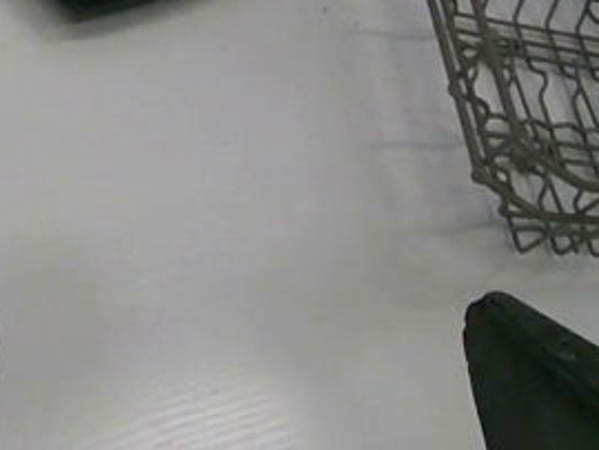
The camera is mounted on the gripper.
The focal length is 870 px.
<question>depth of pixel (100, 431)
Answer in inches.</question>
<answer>14.9 in</answer>
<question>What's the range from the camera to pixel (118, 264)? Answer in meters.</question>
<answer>0.417 m</answer>
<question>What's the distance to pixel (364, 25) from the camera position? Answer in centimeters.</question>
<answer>56.2 cm</answer>
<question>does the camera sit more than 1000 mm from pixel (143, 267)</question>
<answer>no</answer>
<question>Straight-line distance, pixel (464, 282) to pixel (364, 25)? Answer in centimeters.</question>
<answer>18.1 cm</answer>
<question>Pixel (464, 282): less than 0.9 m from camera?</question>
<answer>yes</answer>
